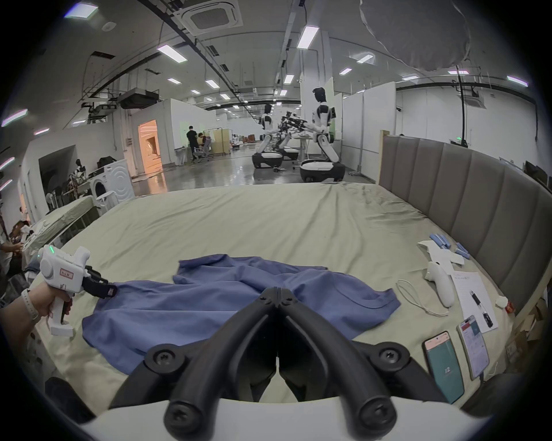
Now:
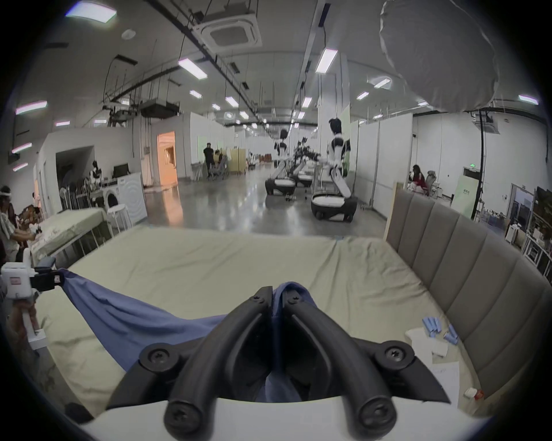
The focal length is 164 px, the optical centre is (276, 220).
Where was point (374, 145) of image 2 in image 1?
[358, 115]
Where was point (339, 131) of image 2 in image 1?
[323, 100]
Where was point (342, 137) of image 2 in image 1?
[327, 105]
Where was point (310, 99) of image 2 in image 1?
[291, 76]
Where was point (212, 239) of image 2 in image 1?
[208, 192]
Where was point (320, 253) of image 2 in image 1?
[317, 192]
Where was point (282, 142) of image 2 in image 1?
[267, 116]
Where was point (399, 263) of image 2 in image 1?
[394, 198]
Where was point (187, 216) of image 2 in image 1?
hidden
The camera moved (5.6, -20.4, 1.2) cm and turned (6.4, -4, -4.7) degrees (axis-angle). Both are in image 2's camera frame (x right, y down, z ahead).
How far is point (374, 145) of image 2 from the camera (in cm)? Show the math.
In image 1: (358, 115)
Lens distortion: too large to triangulate
Estimated depth ≈ 272.9 cm
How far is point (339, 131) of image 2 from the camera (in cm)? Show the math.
In image 1: (323, 100)
Lens distortion: too large to triangulate
Estimated depth ≈ 209.8 cm
